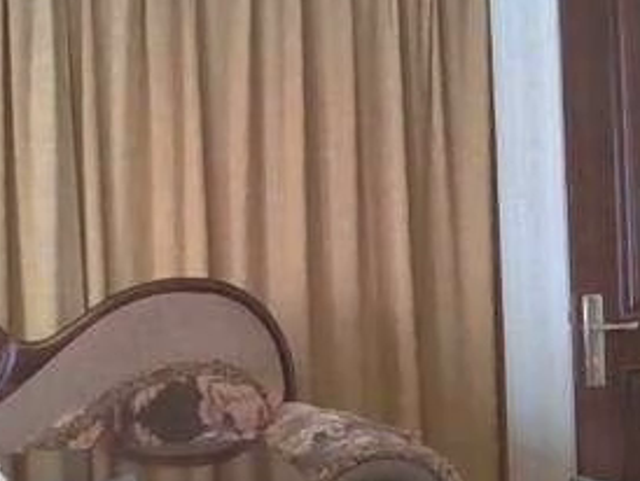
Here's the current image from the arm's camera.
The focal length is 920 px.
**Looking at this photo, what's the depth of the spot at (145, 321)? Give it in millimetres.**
2470 mm

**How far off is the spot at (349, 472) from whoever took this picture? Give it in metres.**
1.704 m

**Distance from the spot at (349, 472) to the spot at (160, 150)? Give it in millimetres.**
1692 mm

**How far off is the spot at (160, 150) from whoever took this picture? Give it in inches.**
122.2 in

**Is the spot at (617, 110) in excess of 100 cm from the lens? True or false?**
true

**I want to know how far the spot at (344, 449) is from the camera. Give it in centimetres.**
174.6 cm

